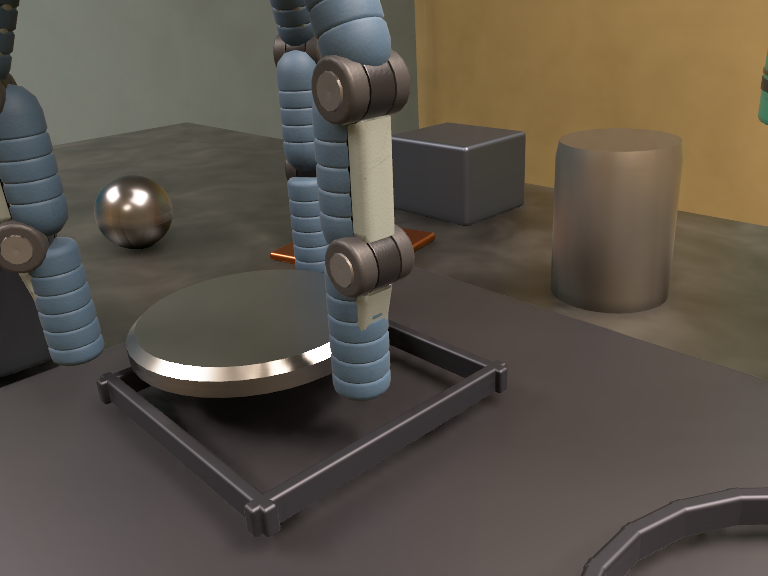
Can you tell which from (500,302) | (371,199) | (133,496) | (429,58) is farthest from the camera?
(429,58)

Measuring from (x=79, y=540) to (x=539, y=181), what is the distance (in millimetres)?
3286

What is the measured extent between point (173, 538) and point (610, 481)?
0.357 feet

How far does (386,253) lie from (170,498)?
85 mm

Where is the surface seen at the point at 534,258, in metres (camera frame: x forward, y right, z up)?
(0.383, 0.081, 0.016)

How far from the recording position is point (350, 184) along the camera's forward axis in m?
0.17

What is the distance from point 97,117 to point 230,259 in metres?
2.31

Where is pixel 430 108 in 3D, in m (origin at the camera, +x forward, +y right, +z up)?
(3.675, 0.241, 0.930)

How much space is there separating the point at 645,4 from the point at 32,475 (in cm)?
295.8

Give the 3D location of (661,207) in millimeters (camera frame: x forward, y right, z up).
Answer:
(299, 117, 34)

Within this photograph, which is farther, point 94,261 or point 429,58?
point 429,58

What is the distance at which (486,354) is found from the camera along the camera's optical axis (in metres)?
0.24

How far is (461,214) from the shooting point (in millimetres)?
437

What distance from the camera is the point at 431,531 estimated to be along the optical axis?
167 mm

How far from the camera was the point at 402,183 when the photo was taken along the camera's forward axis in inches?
18.43

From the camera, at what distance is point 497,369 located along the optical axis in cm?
21.2

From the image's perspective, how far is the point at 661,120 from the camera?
2.79 m

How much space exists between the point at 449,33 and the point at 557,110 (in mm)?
708

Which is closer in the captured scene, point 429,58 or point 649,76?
point 649,76

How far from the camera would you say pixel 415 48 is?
11.080ft

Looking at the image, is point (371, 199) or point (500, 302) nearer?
point (371, 199)

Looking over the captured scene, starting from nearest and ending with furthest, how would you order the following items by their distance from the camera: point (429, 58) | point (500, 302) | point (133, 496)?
point (133, 496)
point (500, 302)
point (429, 58)

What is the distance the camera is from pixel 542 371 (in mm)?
233
